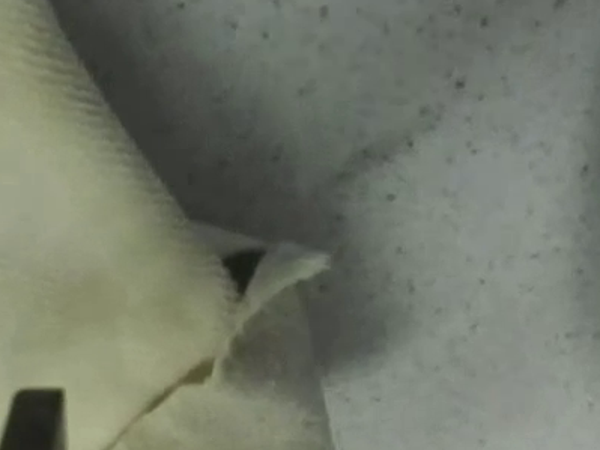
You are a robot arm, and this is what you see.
(1) Does the point at 83,423 sit beyond the 10 cm mark from the camera?
Options: No | Yes
Solution: Yes
(2) How far does the camera sit from the point at 244,331?
Options: 35.0 cm | 22.9 cm
Solution: 22.9 cm
(3) How much distance separates the camera from the point at 468,157?
Options: 12.9 cm | 36.7 cm | 18.2 cm | 25.9 cm
Solution: 25.9 cm
(4) Report the depth value at the point at 484,271.
Options: 38.7 cm | 27.6 cm | 19.7 cm | 54.2 cm
Solution: 27.6 cm
